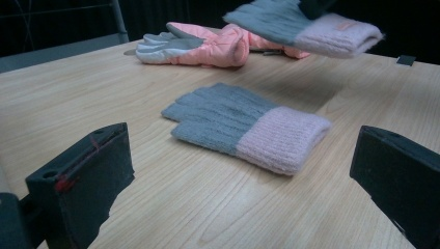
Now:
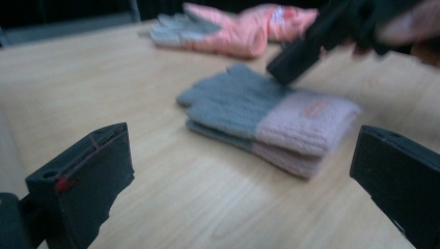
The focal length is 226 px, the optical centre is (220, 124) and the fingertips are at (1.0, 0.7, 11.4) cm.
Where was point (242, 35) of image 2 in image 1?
[224, 47]
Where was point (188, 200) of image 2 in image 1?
[175, 208]
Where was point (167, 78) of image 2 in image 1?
[154, 93]
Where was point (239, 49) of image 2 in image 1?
[222, 60]
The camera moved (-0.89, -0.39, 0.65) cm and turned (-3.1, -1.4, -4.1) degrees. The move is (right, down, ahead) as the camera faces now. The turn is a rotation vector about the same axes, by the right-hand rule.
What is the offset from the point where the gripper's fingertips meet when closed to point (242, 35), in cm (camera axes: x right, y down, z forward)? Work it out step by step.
In image 1: (224, 47)
Lens distortion: small
With the camera's turn undone = (224, 47) rotated by (3.1, 1.4, 4.1) degrees = (236, 34)
Parallax in x = 236 - 242 = -6 px, too small to triangulate
Depth ≈ 32.0 cm
Right of the camera = (x - centre x) · depth / focal length = (242 - 220) · 32.0 / 226 = 3.1 cm
Down from the camera = (y - centre y) · depth / focal length = (35 - 124) · 32.0 / 226 = -12.6 cm
From the fingertips = (right, down, depth) - fingertips = (3.1, -12.6, 32.0) - (1.0, 0.7, 11.4) = (2.1, -13.3, 20.6) cm
If I closed now, would that point be between the fingertips? no
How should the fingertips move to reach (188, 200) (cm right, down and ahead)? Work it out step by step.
In image 1: (175, 208)
Lens distortion: small
With the camera's turn undone = (175, 208) rotated by (3.1, 1.4, 4.1) degrees = (176, 191)
Parallax in x = 176 - 188 = -12 px
Pixels from centre = 176 - 220 = -44 px
Depth = (focal length · move right - pixels from centre · move ahead) / parallax = (226 · (-0.89) - (-44) · 0.65) / (-12) = (-201.14 - (-28.6)) / (-12) = -172.54 / (-12) = 14.4 cm
Right of the camera = (x - centre x) · depth / focal length = (188 - 220) · 14.4 / 226 = -2.0 cm
Down from the camera = (y - centre y) · depth / focal length = (200 - 124) · 14.4 / 226 = 4.8 cm
From the fingertips = (right, down, depth) - fingertips = (-2.0, 4.8, 14.4) - (1.0, 0.7, 11.4) = (-3.0, 4.1, 3.0) cm
If I closed now, would that point be between the fingertips? no
